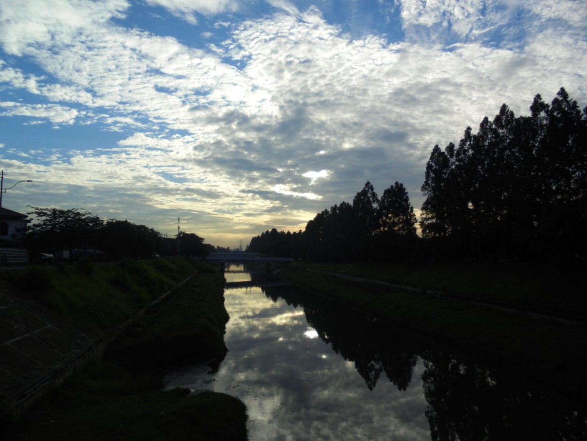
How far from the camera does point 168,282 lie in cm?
4062

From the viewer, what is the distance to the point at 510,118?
116ft

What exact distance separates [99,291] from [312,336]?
14.6m

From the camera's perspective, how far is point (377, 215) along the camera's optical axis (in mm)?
67312

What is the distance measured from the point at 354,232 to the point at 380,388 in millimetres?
53131

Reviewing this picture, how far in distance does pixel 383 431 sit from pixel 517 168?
77.8 feet

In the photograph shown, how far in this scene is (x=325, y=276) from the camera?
7050 centimetres

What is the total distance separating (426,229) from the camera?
45812 mm

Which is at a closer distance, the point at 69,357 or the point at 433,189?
the point at 69,357

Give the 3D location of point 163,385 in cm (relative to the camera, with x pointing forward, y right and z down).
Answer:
(1617, -494, 624)

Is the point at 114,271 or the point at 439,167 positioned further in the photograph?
the point at 439,167

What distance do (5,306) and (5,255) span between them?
18.9m

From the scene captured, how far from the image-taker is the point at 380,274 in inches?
2229

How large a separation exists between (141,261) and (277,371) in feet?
75.3

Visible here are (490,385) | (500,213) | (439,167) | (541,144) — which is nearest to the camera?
(490,385)

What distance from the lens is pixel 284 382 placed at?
62.2ft

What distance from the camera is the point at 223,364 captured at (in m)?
21.4

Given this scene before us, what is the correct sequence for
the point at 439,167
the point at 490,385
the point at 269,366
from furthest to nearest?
the point at 439,167, the point at 269,366, the point at 490,385

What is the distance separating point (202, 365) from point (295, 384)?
183 inches

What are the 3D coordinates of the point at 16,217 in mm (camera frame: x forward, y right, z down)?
(53781, -34924, -326)

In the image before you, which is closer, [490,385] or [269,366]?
[490,385]

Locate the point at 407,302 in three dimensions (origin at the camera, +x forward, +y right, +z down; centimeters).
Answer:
(3638, 976, 695)

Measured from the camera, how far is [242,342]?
2745 centimetres
